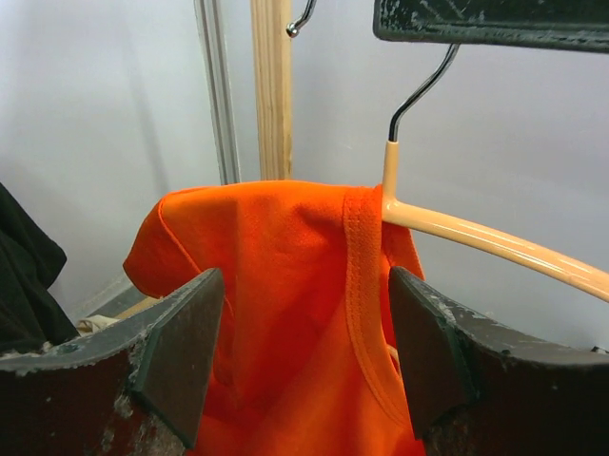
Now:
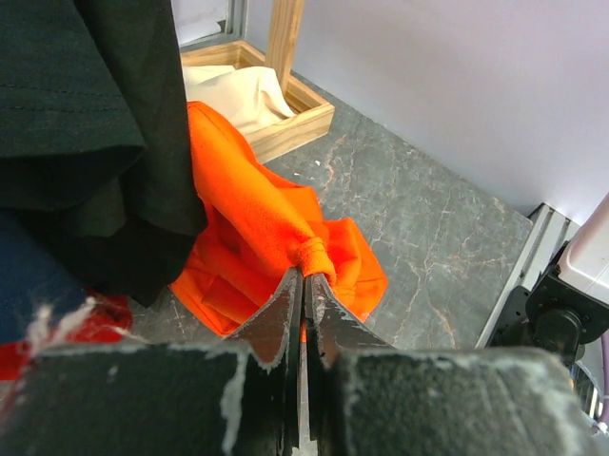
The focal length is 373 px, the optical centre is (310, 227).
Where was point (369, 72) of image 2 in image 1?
hidden
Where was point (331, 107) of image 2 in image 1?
hidden
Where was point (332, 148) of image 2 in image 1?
hidden
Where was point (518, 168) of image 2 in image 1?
[555, 313]
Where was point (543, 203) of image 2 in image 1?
[597, 347]
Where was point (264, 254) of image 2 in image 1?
moved
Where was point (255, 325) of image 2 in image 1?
on the gripper
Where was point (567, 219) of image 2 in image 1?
out of view
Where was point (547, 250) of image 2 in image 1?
out of view
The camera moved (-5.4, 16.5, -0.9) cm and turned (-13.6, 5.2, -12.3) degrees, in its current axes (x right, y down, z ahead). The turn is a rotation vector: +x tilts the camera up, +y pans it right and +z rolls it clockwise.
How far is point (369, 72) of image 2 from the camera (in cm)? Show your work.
Match in image 1: hidden, so can't triangulate
Depth by eye: about 70.7 cm
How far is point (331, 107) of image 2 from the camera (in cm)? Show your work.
Match in image 1: hidden, so can't triangulate
Depth by eye: about 59.5 cm
